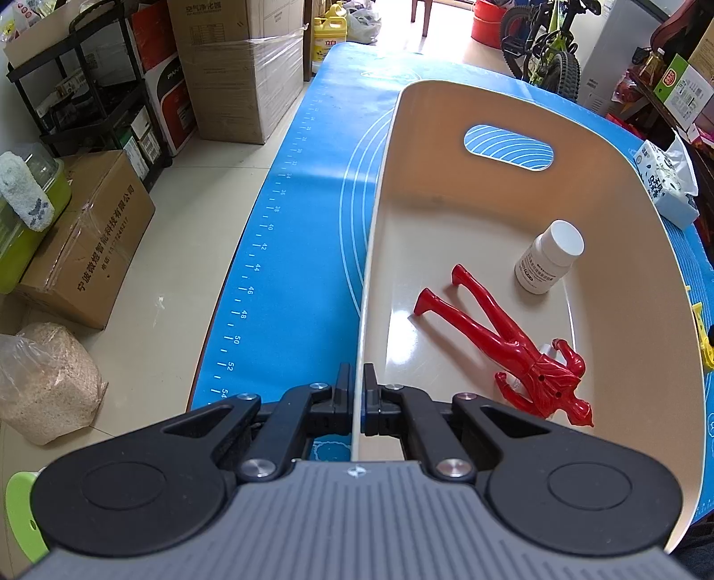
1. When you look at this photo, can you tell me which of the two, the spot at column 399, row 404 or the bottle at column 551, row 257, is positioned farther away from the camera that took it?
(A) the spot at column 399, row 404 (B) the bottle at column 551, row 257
B
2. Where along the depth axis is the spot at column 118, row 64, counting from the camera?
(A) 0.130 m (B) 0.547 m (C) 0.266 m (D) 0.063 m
B
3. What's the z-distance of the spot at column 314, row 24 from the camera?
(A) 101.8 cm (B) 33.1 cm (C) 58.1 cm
A
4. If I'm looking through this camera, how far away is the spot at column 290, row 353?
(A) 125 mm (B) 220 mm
B
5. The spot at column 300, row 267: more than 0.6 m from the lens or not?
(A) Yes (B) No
B
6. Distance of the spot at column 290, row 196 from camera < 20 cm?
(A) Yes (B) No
B
